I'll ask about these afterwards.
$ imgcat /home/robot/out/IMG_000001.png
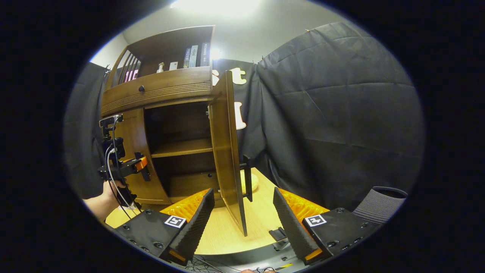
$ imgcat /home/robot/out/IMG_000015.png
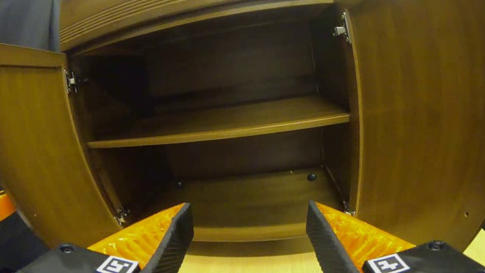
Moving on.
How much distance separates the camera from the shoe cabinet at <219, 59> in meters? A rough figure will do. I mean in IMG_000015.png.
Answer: 0.56m
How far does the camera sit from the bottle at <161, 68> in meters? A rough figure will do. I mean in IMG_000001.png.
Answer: 0.40m
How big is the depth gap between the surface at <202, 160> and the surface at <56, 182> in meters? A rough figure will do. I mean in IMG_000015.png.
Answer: 0.38m
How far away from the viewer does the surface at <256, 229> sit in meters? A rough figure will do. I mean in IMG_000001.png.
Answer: 0.29m
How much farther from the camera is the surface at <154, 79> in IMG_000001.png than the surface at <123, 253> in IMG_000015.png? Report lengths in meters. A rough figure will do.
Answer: 0.18m
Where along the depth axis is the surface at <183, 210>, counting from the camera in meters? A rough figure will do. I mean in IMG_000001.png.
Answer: 0.08m
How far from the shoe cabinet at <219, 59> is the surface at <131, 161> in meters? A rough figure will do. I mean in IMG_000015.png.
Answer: 0.36m
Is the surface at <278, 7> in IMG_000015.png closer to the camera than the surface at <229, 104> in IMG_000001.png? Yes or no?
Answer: No
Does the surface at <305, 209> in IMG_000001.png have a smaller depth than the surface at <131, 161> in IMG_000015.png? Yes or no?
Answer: Yes
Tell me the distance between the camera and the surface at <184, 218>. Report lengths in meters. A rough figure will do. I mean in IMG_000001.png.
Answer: 0.07m
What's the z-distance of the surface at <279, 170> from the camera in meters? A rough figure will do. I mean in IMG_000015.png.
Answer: 0.64m
